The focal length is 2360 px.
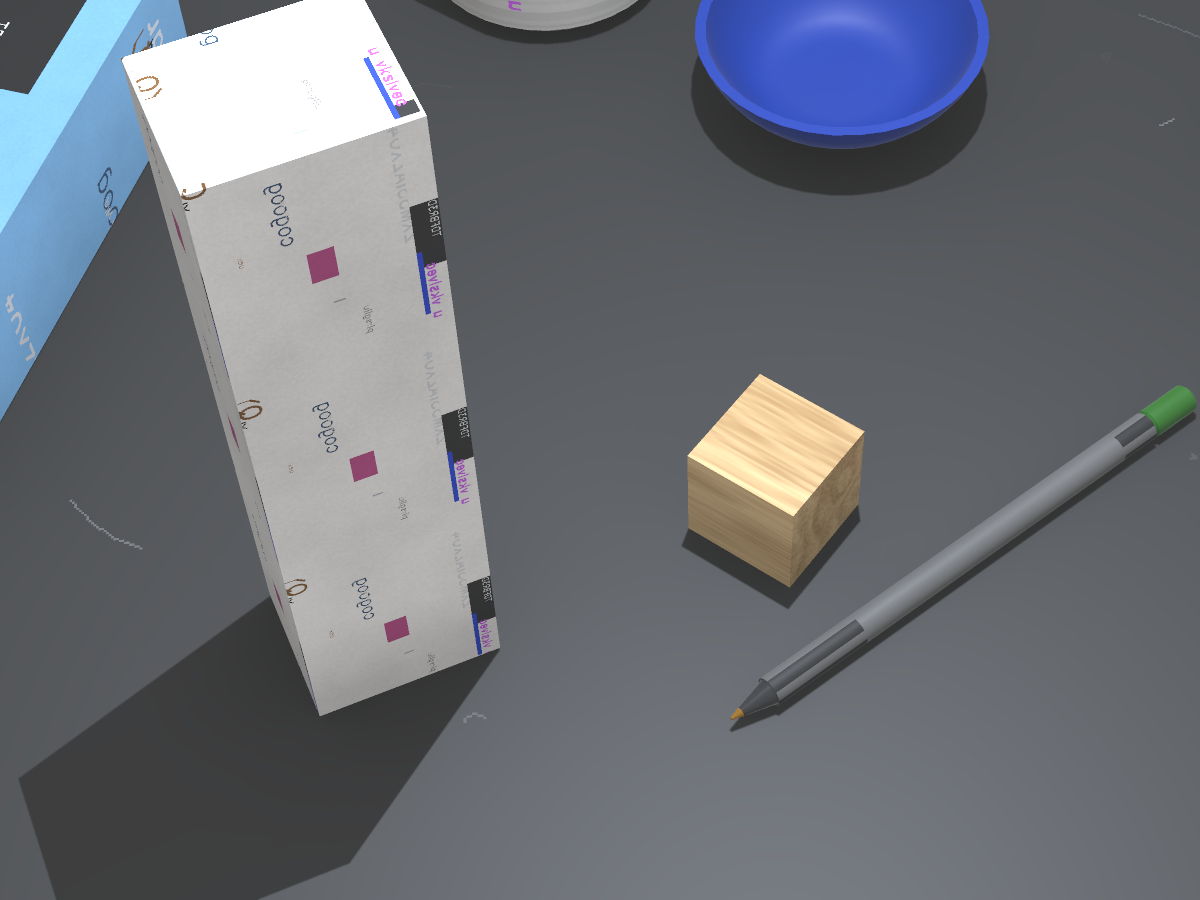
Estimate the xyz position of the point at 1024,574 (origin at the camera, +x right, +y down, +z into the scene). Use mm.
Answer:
(103, 30, 574)

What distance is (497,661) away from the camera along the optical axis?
1.853 ft

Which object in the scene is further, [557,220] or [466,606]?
[557,220]

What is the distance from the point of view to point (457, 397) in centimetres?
48.6

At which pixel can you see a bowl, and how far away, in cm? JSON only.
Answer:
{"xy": [842, 64], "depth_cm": 67.4}

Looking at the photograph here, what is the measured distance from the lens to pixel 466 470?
0.506 m

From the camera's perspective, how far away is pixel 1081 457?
58.5cm

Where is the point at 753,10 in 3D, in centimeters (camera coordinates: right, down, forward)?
(4.4, -12.6, 67.7)

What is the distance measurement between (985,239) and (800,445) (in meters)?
0.110

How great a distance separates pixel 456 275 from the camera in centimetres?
63.8

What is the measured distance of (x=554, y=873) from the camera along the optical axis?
1.743 feet

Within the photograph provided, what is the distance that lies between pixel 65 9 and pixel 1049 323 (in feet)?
0.908

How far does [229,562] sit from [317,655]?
0.058 meters

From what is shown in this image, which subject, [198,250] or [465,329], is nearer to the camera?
[198,250]

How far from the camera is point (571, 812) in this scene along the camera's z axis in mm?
540

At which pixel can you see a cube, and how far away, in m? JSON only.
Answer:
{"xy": [774, 479], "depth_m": 0.556}

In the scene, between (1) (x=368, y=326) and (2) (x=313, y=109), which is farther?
(1) (x=368, y=326)

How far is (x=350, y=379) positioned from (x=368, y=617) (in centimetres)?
8.4

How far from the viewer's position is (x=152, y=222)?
2.144 feet
